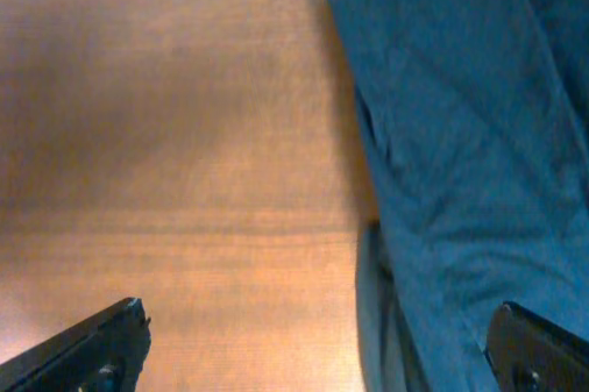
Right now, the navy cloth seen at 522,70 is 28 centimetres from the gripper tips.
